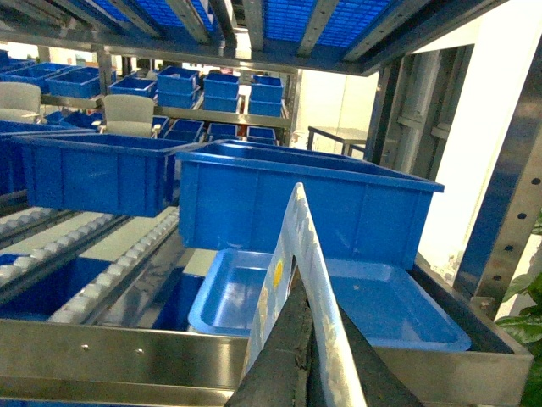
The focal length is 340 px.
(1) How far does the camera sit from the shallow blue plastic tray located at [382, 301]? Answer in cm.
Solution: Roughly 54.8cm.
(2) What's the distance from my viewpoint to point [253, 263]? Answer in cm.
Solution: Roughly 58.7cm.
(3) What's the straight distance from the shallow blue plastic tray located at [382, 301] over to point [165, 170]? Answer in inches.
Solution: Roughly 22.8in.
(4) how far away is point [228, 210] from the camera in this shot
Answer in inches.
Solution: Roughly 22.3in.
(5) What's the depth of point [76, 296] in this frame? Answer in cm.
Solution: Roughly 48.2cm.
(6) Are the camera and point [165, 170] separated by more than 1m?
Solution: No.
